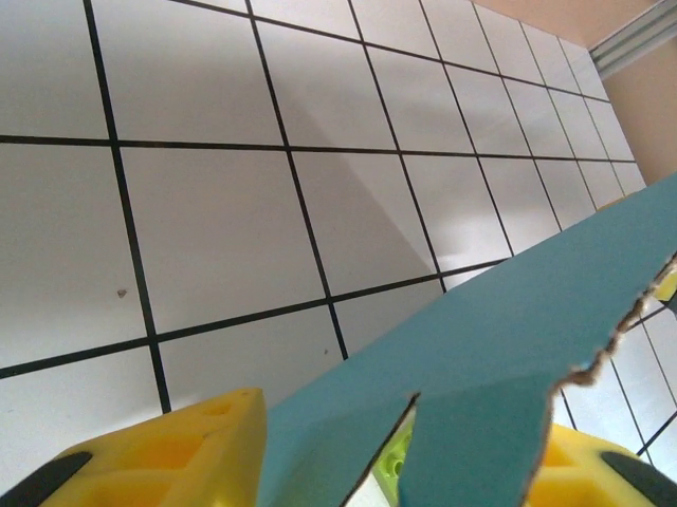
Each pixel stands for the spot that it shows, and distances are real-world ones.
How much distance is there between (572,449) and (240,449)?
0.054m

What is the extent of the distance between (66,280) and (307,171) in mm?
148

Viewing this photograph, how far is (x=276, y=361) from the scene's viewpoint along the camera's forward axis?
8.64 inches

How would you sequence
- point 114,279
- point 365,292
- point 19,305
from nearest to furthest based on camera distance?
1. point 19,305
2. point 114,279
3. point 365,292

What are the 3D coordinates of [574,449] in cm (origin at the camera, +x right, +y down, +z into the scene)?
(3.6, 3.0, 6.3)

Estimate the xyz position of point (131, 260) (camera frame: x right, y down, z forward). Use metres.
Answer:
(-0.096, 0.002, 0.196)

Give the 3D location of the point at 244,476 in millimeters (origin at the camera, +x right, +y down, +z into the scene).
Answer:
(-17, 41, 76)

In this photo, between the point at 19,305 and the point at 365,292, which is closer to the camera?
the point at 19,305

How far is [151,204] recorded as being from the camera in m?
0.209

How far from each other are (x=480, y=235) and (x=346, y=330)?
165 mm

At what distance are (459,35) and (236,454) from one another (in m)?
0.474

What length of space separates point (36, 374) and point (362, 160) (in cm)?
22.5

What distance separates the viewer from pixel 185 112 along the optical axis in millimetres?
234

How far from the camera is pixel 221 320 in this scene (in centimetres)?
21.0

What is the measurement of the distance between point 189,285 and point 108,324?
40 mm

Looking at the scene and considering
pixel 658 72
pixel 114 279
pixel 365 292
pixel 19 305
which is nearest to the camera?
pixel 19 305

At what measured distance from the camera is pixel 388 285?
27.8 cm

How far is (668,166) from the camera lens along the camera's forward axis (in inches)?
24.28

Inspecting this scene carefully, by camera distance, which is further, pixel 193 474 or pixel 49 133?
pixel 49 133

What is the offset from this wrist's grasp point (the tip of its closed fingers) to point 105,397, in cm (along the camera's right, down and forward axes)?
(-9.8, 2.5, 8.0)

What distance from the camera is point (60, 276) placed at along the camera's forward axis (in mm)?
178

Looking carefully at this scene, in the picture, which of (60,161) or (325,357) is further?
(325,357)

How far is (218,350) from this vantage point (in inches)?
8.06

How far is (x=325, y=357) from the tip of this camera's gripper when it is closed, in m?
0.144

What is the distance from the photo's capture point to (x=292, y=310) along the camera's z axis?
0.767ft

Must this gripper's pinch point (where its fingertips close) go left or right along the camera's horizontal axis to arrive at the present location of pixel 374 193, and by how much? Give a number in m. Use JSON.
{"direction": "right", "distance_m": 0.026}

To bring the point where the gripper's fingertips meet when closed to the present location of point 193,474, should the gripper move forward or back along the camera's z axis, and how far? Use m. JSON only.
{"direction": "back", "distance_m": 0.035}
